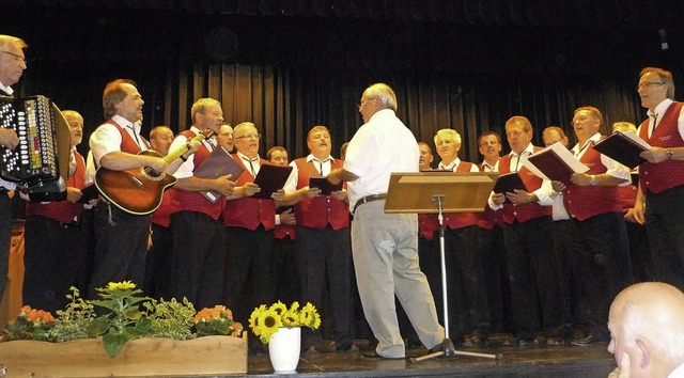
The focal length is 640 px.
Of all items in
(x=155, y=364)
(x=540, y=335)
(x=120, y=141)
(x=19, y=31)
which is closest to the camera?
(x=155, y=364)

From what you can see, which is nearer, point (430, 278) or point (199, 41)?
point (430, 278)

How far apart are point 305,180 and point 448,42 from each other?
143 inches

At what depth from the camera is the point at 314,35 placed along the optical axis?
25.4ft

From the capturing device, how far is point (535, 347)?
14.5 ft

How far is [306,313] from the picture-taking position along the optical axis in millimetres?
3502

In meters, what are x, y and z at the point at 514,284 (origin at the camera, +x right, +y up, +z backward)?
(1.40, -0.78, -5.20)

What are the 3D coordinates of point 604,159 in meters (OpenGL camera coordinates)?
(1.96, 0.22, -4.79)

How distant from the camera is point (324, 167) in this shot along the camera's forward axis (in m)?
5.40

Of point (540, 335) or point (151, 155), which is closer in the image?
point (151, 155)

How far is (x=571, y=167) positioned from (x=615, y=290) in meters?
1.00

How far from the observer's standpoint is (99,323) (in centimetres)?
315

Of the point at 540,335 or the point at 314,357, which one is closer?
the point at 314,357

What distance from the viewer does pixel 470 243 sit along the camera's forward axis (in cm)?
531

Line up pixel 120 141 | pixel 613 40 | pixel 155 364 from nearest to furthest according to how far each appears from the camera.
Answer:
pixel 155 364, pixel 120 141, pixel 613 40

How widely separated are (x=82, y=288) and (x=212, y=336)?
254cm

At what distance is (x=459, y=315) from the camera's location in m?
5.23

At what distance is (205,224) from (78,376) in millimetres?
1590

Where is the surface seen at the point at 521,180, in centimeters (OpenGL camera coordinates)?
(136, 6, -487)

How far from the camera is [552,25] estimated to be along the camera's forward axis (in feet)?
24.2

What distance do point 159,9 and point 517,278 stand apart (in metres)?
4.40

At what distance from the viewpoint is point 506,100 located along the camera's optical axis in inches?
341

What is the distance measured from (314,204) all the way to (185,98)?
11.0 ft
